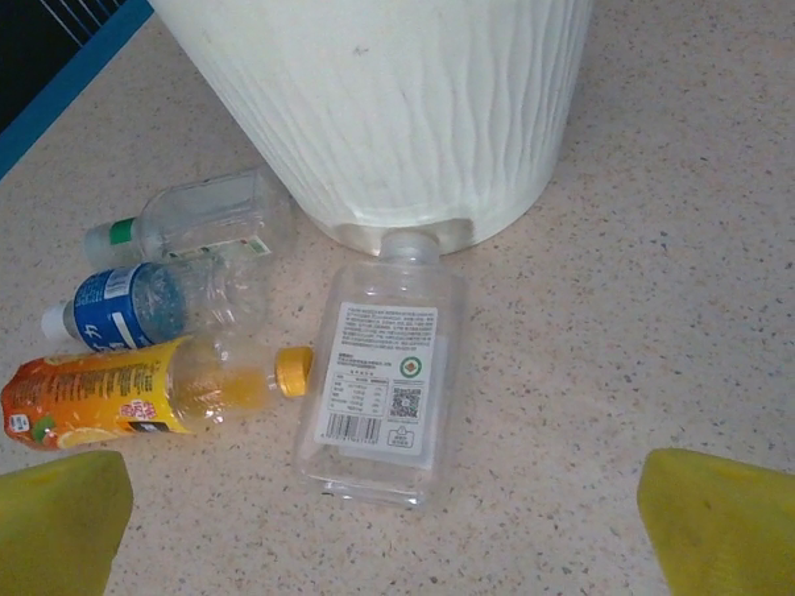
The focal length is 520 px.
### Should the hand be moved left or right to match up with the label at (x=61, y=401)?
left

### how far from the white cap at (x=54, y=328) are the gripper tips right now
Give it in centimetres.
approximately 36.2 cm

### Would moving the gripper 30 cm in its pointing direction leave it still before the label at (x=61, y=401)? (yes/no)
no

### Relative to the TCP, is the blue-labelled bottle at (x=145, y=305) off to the right? (yes/no)
no

### Teleop check — nudging the hand 10 cm forward, would it still be short of the blue-labelled bottle at (x=145, y=305)? (yes/no)
yes

